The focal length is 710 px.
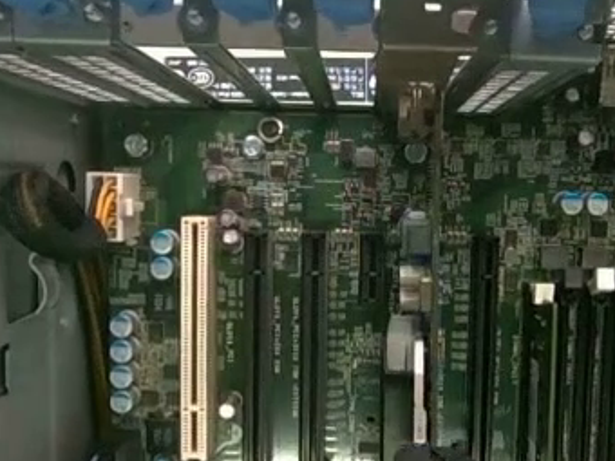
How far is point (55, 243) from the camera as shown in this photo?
206mm

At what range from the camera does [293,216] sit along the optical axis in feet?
0.856

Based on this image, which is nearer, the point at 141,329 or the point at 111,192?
the point at 111,192

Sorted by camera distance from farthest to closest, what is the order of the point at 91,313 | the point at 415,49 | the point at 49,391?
the point at 91,313
the point at 49,391
the point at 415,49

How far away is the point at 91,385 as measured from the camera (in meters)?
0.270

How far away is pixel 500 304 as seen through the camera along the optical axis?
255mm

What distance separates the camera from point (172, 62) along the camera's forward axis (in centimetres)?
18.0

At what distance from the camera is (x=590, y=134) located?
0.241 metres

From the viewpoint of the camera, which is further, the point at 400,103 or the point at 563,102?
the point at 563,102

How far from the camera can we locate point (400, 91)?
0.201 meters

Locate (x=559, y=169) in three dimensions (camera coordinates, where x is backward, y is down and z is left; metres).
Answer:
(-0.252, -0.023, -0.092)

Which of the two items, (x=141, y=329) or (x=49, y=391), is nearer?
(x=49, y=391)

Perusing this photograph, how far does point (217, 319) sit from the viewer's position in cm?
26.2

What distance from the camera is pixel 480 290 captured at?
254 mm

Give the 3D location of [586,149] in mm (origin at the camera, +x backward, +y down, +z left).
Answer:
(-250, -30, -102)

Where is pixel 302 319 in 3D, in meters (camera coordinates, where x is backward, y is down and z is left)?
(-0.261, 0.032, 0.001)

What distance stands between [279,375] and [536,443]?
0.324 feet

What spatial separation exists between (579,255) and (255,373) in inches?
4.95

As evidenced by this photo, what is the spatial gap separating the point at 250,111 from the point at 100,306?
8.8cm

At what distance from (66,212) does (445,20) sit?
0.437ft

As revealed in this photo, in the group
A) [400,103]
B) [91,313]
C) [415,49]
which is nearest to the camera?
[415,49]

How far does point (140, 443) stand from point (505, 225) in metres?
0.154

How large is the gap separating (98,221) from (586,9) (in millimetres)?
157
